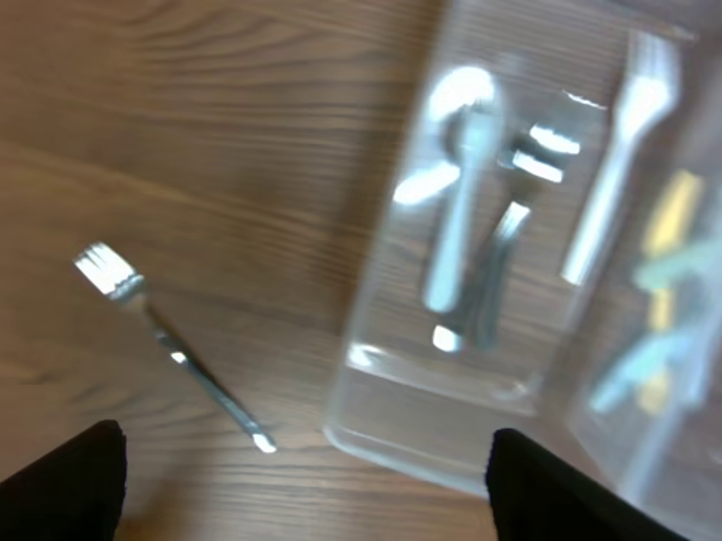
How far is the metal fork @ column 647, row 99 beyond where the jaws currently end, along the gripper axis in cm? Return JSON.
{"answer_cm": 27.8}
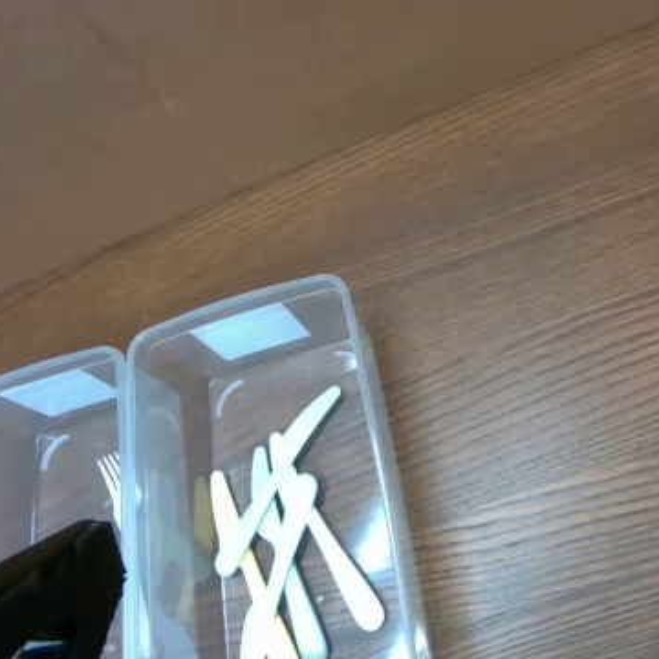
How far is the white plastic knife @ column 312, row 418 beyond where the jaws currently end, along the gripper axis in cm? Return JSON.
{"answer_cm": 34.9}
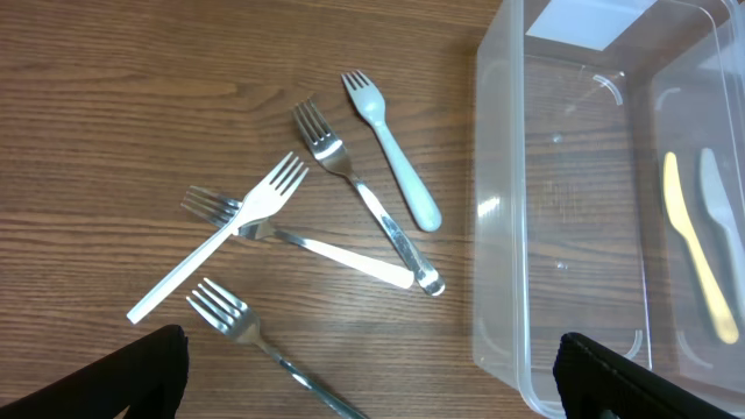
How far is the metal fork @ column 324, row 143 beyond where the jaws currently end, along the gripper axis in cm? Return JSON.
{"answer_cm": 23.6}
